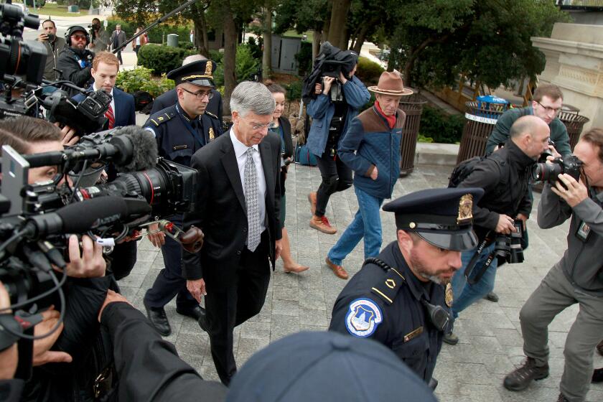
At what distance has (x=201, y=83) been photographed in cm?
437

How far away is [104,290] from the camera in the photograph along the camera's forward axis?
7.47 feet

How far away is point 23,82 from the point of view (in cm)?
392

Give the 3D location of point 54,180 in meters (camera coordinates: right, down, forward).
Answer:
(-0.92, -0.08, 2.03)

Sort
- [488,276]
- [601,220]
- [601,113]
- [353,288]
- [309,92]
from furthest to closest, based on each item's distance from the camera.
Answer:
[601,113] > [309,92] > [488,276] > [601,220] > [353,288]

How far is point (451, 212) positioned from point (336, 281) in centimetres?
301

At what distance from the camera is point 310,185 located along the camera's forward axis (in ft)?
26.6

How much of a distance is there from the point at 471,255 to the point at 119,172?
290 cm

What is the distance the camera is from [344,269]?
225 inches

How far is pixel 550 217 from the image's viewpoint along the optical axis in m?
4.27

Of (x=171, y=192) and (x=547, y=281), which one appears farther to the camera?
(x=547, y=281)

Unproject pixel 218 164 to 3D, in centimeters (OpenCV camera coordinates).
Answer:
(-53, -23, 351)

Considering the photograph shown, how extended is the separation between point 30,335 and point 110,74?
3997 mm

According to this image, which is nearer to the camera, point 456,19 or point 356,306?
point 356,306

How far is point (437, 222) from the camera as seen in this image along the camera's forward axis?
2.63 m

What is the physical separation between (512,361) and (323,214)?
2.86 meters

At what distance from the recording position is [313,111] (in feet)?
20.6

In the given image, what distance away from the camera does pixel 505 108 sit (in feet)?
32.2

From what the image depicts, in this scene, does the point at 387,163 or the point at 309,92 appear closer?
the point at 387,163

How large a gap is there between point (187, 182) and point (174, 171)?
96 millimetres

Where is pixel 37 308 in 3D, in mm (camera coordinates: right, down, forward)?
(-910, 370, 1882)

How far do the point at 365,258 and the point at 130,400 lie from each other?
4219 millimetres

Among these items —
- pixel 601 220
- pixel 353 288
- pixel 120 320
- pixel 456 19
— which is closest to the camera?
pixel 120 320
